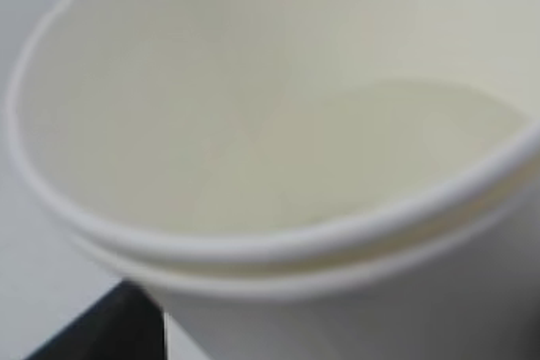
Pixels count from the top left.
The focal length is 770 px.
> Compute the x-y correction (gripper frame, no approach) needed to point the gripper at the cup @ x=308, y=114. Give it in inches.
left 0.4 in, up 1.0 in
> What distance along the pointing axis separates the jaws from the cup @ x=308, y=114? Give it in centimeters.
approx. 2.8 cm
